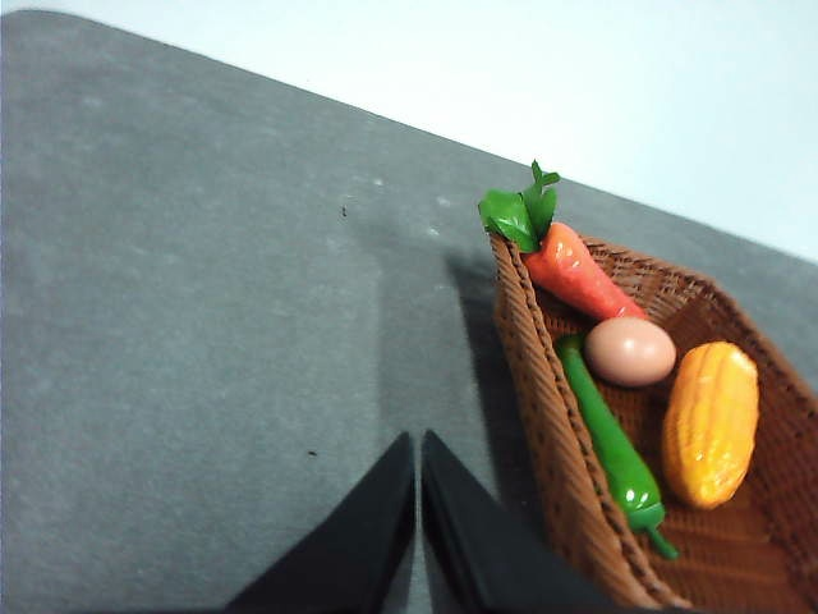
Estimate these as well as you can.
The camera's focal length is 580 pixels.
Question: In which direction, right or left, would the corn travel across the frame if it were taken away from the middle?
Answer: right

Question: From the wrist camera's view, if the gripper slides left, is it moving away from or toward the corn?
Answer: away from

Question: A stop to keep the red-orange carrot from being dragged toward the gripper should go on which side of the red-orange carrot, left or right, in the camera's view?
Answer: left

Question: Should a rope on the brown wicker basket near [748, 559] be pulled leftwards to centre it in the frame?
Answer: yes

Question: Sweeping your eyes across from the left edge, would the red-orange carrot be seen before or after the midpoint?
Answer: after

